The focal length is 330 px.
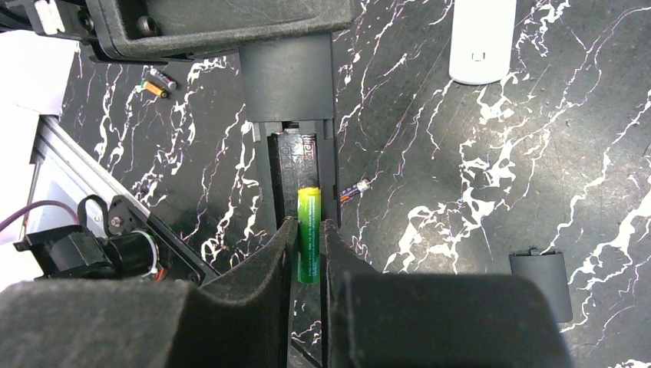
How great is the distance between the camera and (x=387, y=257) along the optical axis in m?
0.328

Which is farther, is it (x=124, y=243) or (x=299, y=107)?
(x=124, y=243)

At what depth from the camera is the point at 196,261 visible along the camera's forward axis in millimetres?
439

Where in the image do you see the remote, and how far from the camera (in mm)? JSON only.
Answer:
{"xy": [288, 84], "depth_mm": 133}

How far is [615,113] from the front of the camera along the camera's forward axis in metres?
0.244

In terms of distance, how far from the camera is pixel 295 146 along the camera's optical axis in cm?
14.5

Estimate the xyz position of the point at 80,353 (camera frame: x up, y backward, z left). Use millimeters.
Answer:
(-15, -30, 22)

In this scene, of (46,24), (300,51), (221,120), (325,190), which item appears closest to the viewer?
(46,24)

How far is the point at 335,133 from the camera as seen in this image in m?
0.146

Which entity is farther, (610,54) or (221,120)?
(221,120)

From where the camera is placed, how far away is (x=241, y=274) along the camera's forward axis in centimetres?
8.4

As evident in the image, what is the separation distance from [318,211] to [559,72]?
0.239 meters

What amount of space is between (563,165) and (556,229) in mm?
52

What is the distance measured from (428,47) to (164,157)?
0.356 metres

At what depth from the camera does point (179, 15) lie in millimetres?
118

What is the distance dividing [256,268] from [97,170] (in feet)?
1.800

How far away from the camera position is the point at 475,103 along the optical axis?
0.284 metres

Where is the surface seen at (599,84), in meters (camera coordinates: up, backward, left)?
(0.077, -0.247, -0.205)
